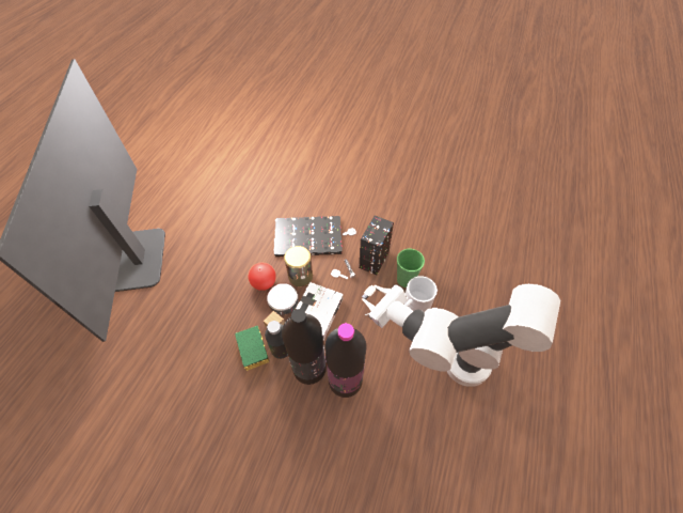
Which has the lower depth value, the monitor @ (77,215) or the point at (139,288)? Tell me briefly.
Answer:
The monitor @ (77,215) is closer to the camera.
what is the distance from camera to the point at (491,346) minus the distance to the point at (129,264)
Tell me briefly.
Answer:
Approximately -36.6 cm.
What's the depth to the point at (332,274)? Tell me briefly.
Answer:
Its depth is about 122.6 cm.
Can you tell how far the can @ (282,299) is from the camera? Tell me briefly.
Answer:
I'd say 114.2 cm.
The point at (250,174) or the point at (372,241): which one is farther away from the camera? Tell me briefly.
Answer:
The more distant is the point at (250,174).
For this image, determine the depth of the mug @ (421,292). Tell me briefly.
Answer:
The depth is 118.8 cm.
